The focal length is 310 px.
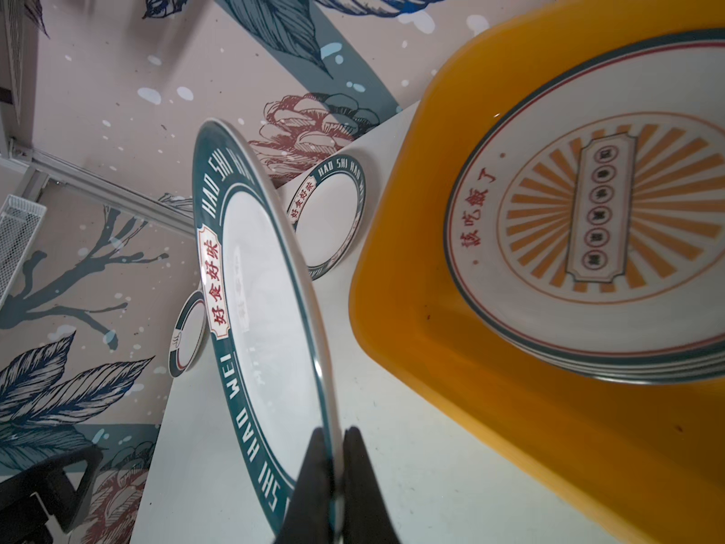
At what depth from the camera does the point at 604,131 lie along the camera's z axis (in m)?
0.197

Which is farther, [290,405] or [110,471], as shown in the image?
[110,471]

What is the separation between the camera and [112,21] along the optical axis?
1.104 feet

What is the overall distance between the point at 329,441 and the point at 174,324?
0.816 meters

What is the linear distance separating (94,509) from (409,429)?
2.469ft

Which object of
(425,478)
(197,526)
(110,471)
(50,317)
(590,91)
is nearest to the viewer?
(590,91)

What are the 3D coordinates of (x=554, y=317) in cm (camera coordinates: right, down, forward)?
(10.7, 2.4, 18.2)

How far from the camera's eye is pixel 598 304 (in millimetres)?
173

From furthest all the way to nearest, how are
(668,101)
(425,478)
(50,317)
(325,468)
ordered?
(50,317) > (425,478) > (668,101) > (325,468)

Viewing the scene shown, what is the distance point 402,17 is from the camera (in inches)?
12.50

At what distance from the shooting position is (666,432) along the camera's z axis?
171 mm

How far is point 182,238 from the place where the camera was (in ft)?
2.541

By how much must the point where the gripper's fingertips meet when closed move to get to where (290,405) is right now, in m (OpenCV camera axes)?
(-0.026, 0.011, 0.050)

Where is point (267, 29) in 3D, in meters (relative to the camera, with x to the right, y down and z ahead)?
(-0.111, -0.261, 0.338)

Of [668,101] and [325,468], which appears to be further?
[668,101]

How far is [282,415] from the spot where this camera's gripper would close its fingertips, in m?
0.067

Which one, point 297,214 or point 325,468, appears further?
point 297,214

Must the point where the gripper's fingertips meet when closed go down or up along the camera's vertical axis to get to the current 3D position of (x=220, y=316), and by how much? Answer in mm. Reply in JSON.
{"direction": "up", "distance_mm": 20}

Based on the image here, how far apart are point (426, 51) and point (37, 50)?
1.703 ft

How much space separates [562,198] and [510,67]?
4.35 inches

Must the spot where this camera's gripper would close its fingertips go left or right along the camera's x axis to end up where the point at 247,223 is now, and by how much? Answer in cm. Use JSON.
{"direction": "left", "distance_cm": 4.8}

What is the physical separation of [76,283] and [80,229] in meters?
0.112

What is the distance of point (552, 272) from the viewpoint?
19.3cm

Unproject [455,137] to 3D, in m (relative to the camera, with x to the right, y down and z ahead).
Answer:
(0.083, -0.114, 0.282)

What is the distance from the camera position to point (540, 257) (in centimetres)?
20.0

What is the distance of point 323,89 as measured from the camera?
15.74 inches

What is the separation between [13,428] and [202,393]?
36.1 cm
